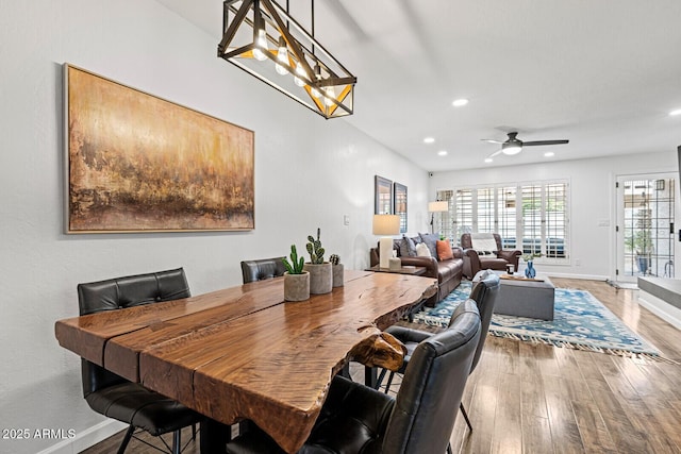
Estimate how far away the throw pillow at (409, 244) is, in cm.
501.2
